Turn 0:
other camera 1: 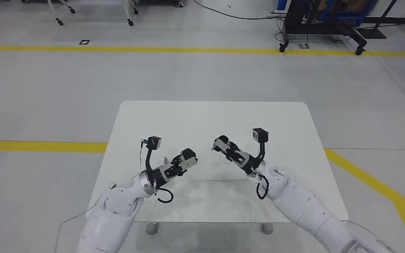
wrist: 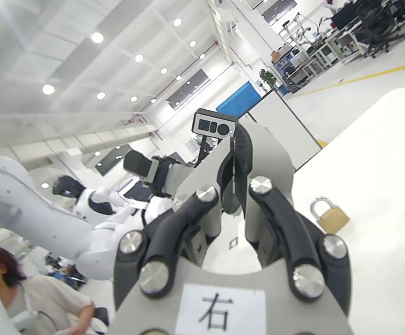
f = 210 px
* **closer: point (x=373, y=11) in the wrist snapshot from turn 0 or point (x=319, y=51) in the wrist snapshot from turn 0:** point (x=373, y=11) in the wrist snapshot from turn 0
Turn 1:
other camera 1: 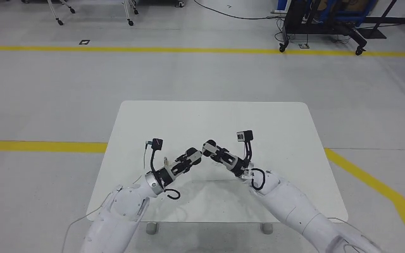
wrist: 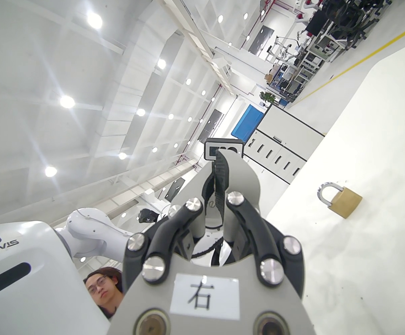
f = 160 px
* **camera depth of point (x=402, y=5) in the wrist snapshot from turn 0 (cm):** 263
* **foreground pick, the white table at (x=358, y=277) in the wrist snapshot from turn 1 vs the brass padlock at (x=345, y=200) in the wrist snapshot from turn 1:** white table
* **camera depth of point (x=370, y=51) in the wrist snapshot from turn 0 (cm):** 334
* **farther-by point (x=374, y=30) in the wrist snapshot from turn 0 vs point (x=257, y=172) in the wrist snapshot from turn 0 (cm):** 294
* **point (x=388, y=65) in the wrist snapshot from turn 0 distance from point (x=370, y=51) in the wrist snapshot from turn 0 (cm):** 134
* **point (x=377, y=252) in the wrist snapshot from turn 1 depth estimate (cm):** 17
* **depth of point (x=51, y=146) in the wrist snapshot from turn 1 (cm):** 287
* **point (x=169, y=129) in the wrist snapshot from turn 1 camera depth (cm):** 553
